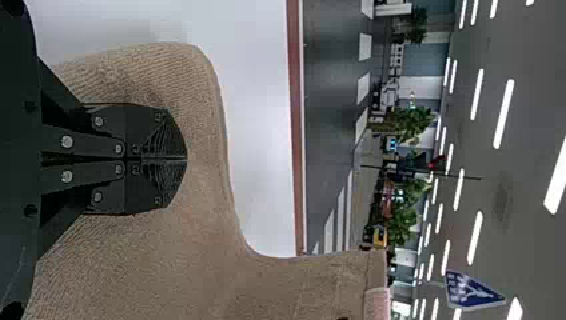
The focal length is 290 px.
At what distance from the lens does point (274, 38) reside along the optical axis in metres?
0.367

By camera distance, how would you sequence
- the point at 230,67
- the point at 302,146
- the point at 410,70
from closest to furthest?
the point at 230,67 → the point at 302,146 → the point at 410,70

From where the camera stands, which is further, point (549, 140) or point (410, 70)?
point (410, 70)

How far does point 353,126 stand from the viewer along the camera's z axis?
609.9 centimetres

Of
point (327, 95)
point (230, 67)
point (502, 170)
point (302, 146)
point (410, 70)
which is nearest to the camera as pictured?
point (230, 67)

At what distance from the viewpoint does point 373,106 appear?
351.74 inches

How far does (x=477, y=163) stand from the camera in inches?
260.92

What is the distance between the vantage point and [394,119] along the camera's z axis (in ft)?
28.449

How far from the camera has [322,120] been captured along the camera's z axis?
154.14 inches

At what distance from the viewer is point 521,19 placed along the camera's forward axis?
16.227 feet

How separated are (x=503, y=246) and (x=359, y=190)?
11.765ft

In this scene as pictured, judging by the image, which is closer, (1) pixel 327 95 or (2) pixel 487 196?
(1) pixel 327 95

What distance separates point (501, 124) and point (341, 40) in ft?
11.160

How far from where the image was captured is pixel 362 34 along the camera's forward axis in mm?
6137

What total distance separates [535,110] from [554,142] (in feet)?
2.716

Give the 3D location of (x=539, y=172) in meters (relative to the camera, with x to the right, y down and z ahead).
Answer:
(3.358, 0.182, 3.742)

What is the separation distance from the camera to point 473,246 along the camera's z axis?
6020mm

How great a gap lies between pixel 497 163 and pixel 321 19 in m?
4.397

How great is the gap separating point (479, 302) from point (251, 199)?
3164 millimetres

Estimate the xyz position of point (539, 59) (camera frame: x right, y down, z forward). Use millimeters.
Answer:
(3682, -1429, 4109)

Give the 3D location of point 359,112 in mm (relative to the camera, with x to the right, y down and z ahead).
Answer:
(1792, -1081, 6767)

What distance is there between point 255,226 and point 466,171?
28.401 feet

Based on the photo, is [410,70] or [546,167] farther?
[410,70]
